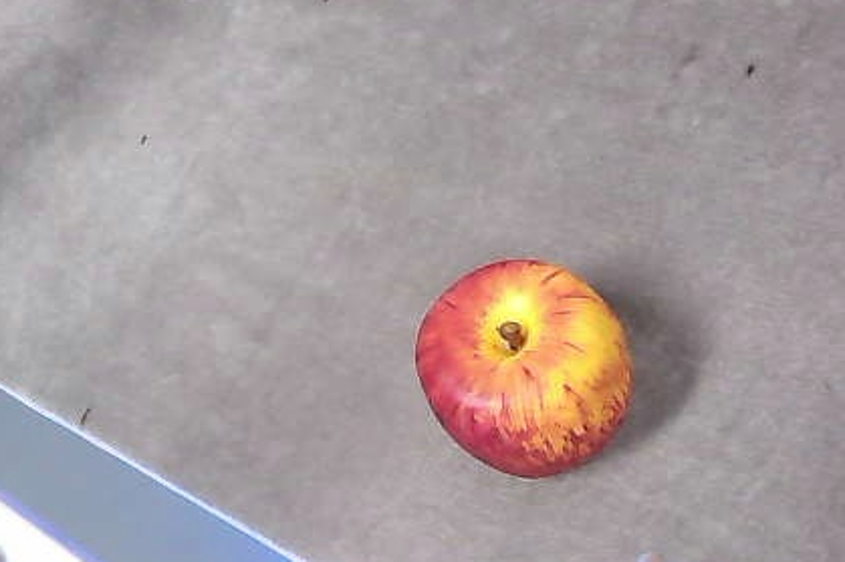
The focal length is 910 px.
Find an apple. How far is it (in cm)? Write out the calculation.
Position in the image: (525, 367)
Opposite edges: (447, 288), (605, 446)
Span in pixels = √((605 - 447)² + (446 - 288)²) = 223 px
Real span ≈ 7.6 cm
Depth = focal length × real span / span in pixels = 910 × 7.6 / 223 = 31.0 cm
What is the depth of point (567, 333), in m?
0.287
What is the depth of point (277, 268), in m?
0.427
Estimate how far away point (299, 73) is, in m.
0.461
